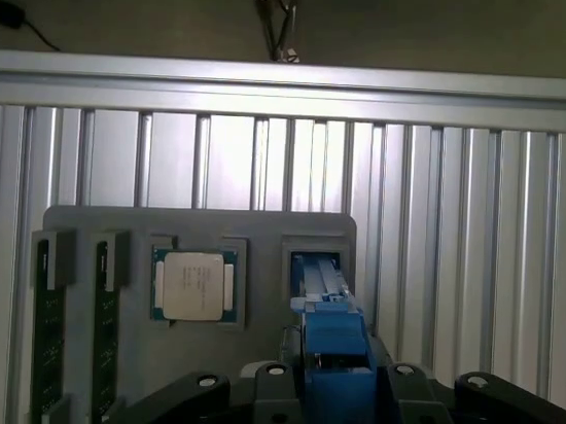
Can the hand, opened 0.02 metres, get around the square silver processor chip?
No
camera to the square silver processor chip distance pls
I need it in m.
I'd estimate 0.249 metres.
